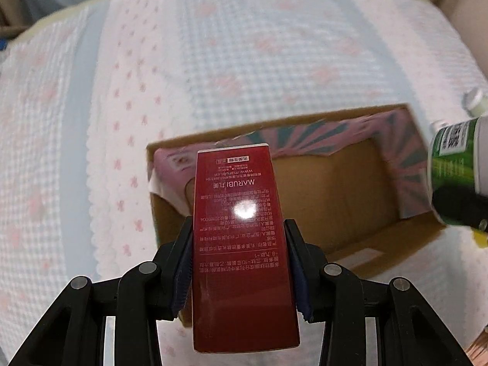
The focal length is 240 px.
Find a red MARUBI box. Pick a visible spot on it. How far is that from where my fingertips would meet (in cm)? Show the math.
Where the fingertips would meet: at (239, 227), depth ≈ 13.1 cm
Red MARUBI box: at (242, 284), depth ≈ 7.5 cm
Ahead = object depth - fingertip depth = 7.5 - 13.1 = -5.6 cm
Right of the fingertips ≈ 0.1 cm
Down from the fingertips ≈ 0.7 cm
Total distance = √(ahead² + right² + down²) = √((-5.6)² + 0.1² + 0.7²) = 5.6 cm
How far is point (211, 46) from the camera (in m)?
0.342
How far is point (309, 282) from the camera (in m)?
0.068
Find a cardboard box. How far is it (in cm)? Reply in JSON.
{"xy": [340, 197], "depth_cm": 28.5}
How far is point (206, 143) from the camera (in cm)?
20.5
